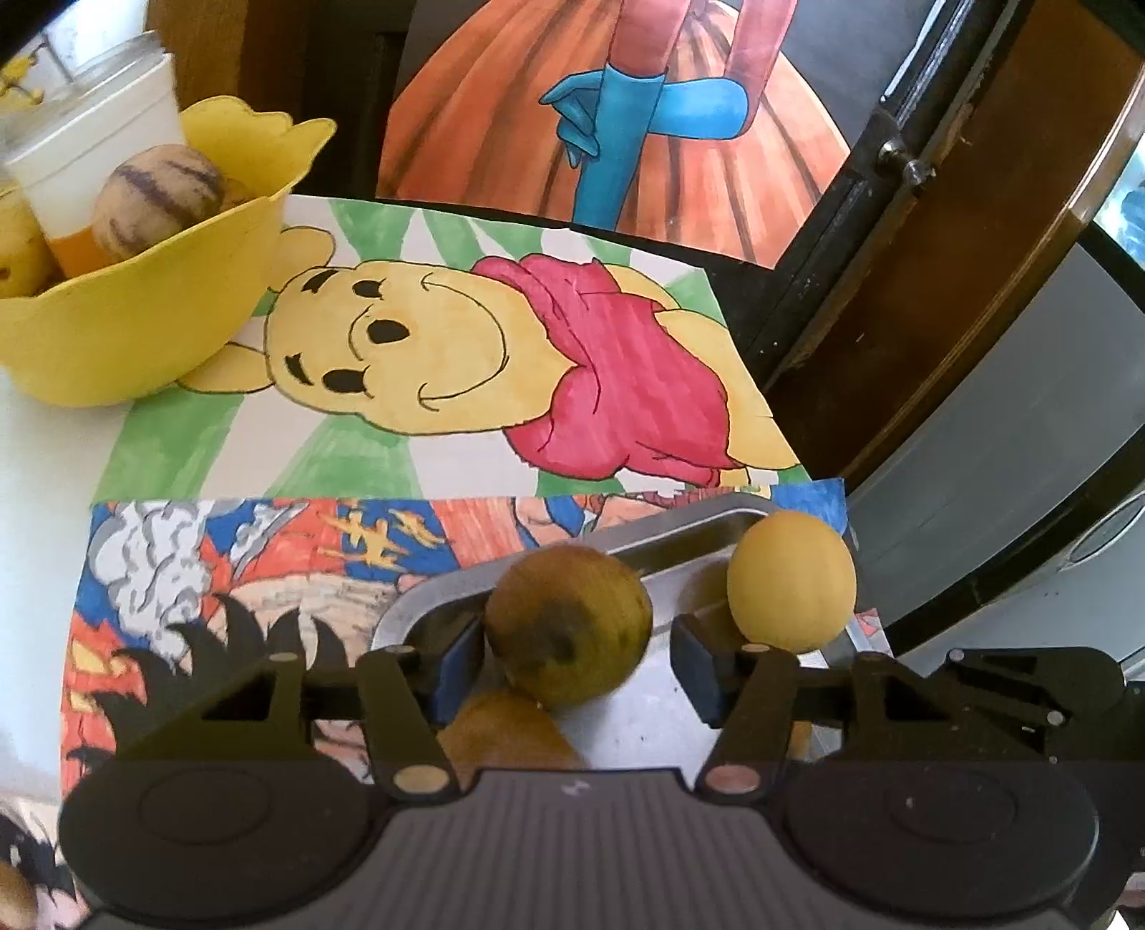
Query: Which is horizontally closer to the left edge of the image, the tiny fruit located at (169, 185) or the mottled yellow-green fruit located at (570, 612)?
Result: the tiny fruit
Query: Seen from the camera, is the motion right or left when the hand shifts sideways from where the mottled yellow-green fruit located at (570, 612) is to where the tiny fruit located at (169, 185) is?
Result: left
